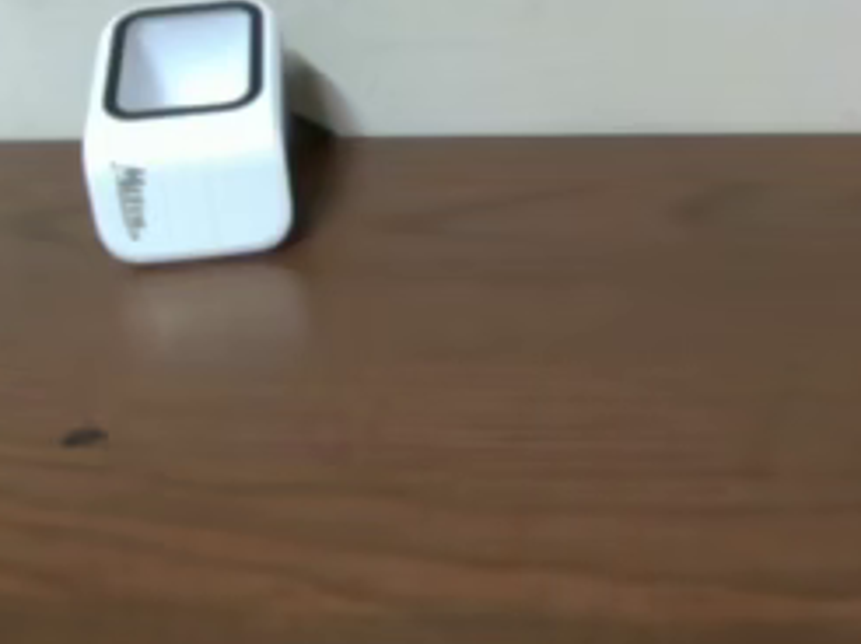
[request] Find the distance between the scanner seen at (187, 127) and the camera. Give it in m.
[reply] 0.491 metres or so.
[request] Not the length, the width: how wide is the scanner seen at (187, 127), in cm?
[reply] My estimate is 9.1 centimetres.
